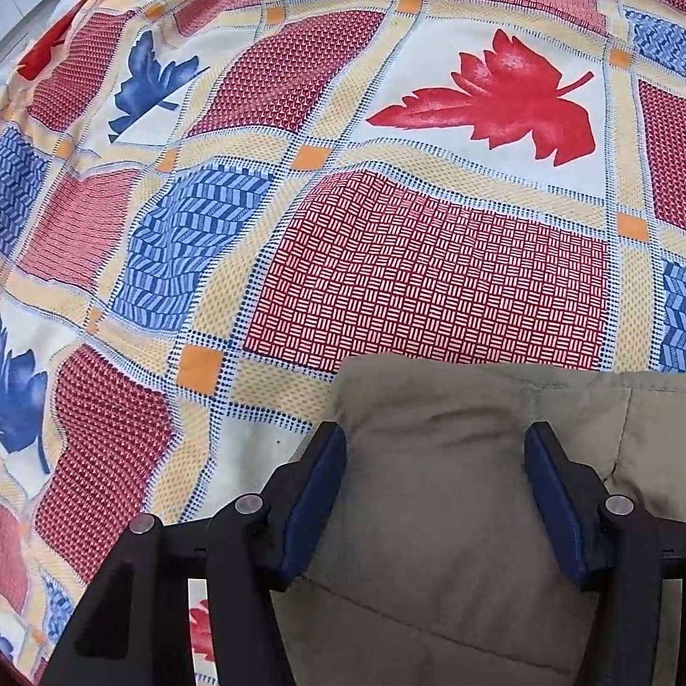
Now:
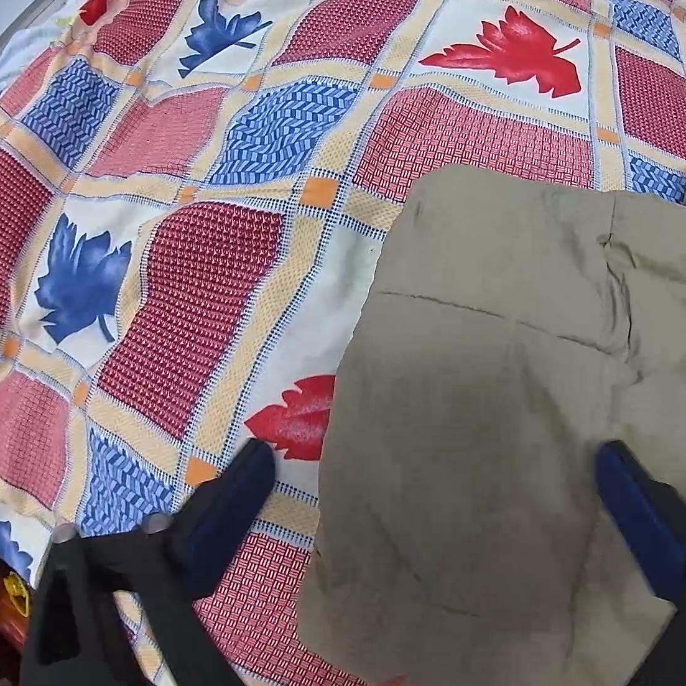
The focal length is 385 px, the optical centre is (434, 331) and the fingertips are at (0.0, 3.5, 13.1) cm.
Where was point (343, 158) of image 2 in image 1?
[228, 313]
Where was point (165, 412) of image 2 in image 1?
[94, 575]
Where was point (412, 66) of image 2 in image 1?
[355, 129]
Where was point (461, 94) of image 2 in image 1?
[416, 175]
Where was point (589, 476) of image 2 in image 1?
out of view
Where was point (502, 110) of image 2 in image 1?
[477, 196]
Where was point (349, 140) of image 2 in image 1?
[239, 279]
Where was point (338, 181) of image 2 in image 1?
[222, 353]
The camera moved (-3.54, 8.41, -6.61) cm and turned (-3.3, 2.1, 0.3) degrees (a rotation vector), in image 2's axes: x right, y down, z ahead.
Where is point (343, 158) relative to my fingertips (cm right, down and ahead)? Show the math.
In image 1: (228, 313)
Lens distortion: large, but it has little effect on this depth
Without the rotation = (228, 313) rotated by (3.3, -2.1, -0.3) degrees = (208, 291)
Shift in x = 208 - 343 = -135 px
Pixels from centre = 208 - 434 = -226 px
Depth = (focal length * move right - pixels from centre * move ahead) / shift = (385 * (-3.54) - (-226) * (-6.61)) / (-135) = (-1362.9 - 1493.86) / (-135) = -2856.76 / (-135) = 21.2 cm
Right of the camera: about -5.5 cm
Down from the camera: about -10.4 cm
From the fingertips = (right, down, depth) - fingertips = (-5.5, -10.4, 21.2) - (0.0, 3.5, 13.1) = (-5.5, -13.9, 8.1) cm
Is that point where the fingertips would close? no
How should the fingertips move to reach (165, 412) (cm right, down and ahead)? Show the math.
In image 1: (94, 575)
Lens distortion: too large to triangulate
Depth by eye: about 18.0 cm
Right of the camera: about -15.6 cm
Down from the camera: about 4.6 cm
From the fingertips = (right, down, depth) - fingertips = (-15.6, 4.6, 18.0) - (0.0, 3.5, 13.1) = (-15.6, 1.1, 4.9) cm
Is that point where the fingertips would close? no
